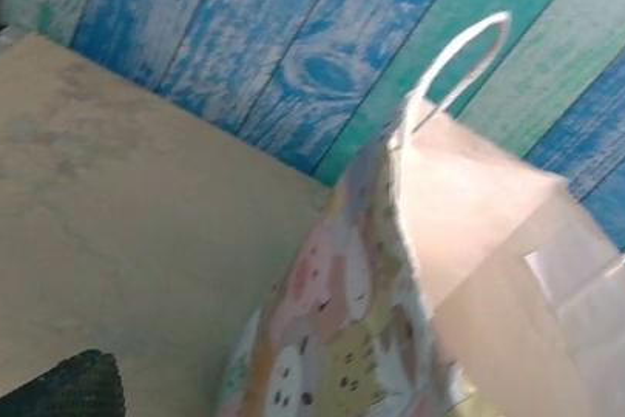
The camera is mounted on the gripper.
does the bag located at <454, 312> fall within 80 cm of gripper tips
True or false?
True.
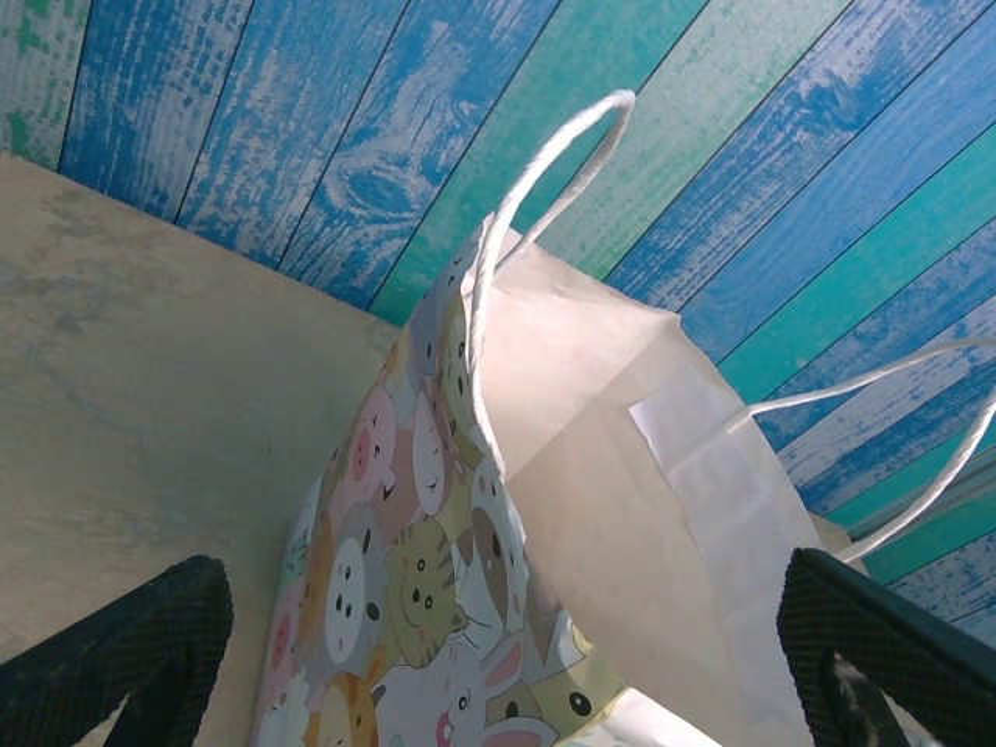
does the bag located at <424, 631> fall within 25 cm of gripper tips
True or false?
True.
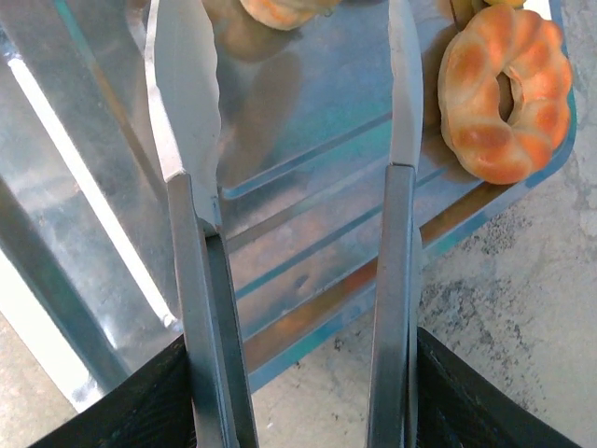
does the orange-glazed bread located at <506, 39> fall within 40 cm of gripper tips
True or false?
True.
